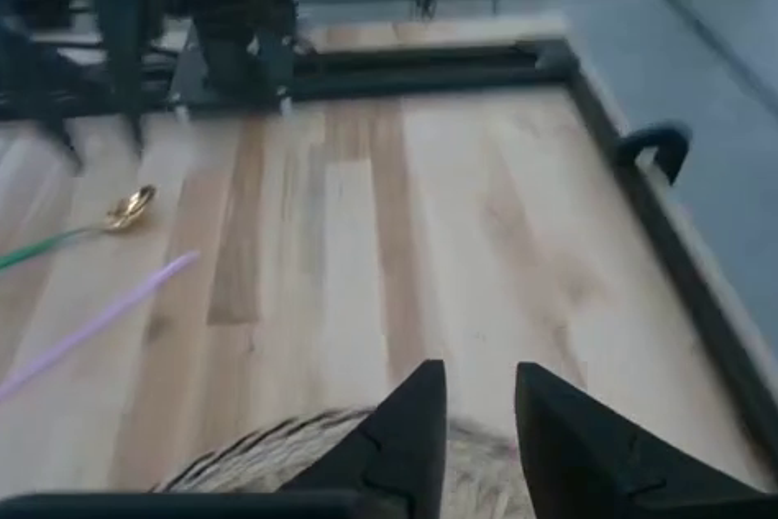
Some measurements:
Q1. How far from the camera would you say the thin pink stick is?
A1. Around 14.8 in

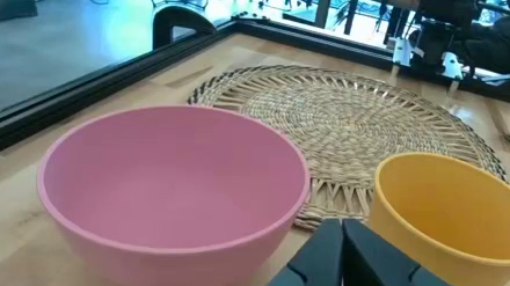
Q2. How far from the camera would you say the pink bowl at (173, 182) is?
A2. Around 11.1 in

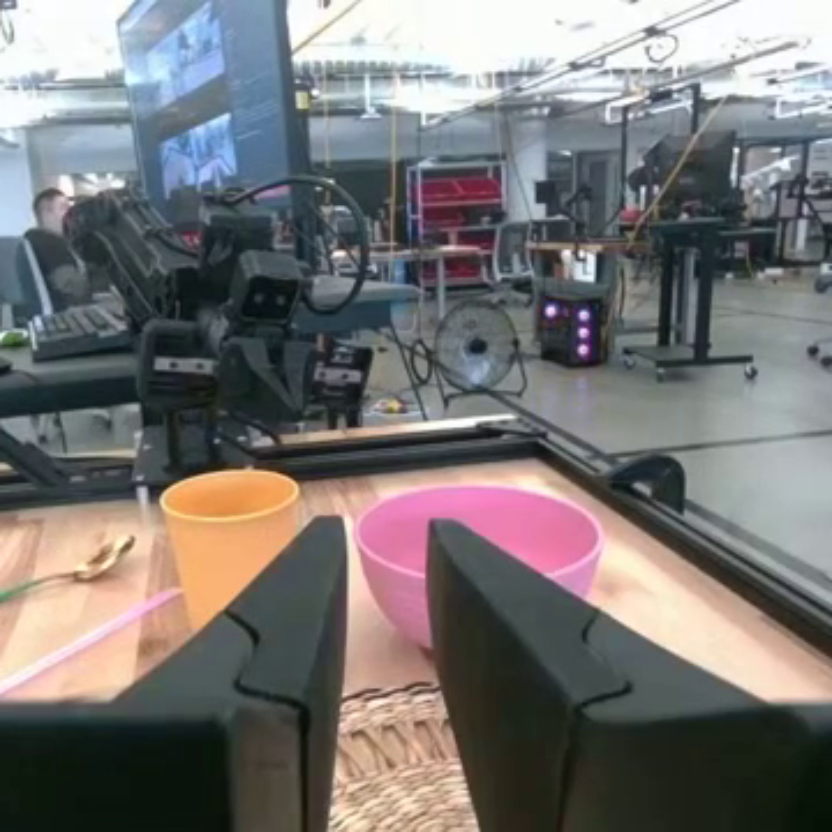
Q3. How far from the camera would you say the yellow cup is?
A3. Around 16.3 in

